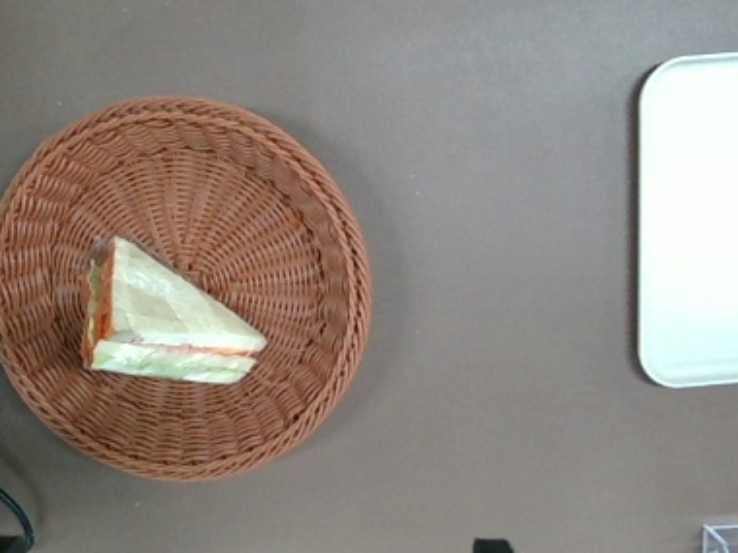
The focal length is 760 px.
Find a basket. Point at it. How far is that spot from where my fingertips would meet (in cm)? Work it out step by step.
Where the fingertips would meet: pixel (256, 548), depth ~ 16.3 cm
Basket: pixel (290, 202), depth ~ 59.0 cm
Forward = object depth - fingertip depth = 59.0 - 16.3 = 42.7 cm
Right of the fingertips ~ -0.5 cm
Down from the fingertips ~ -13.4 cm
Total distance = sqrt(forward**2 + right**2 + down**2) = sqrt(42.7**2 + (-0.5)**2 + (-13.4)**2) = 44.8 cm
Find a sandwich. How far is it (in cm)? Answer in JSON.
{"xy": [162, 326], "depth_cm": 52.1}
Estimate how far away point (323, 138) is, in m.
0.598
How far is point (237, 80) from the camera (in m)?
0.589
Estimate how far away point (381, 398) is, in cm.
63.9
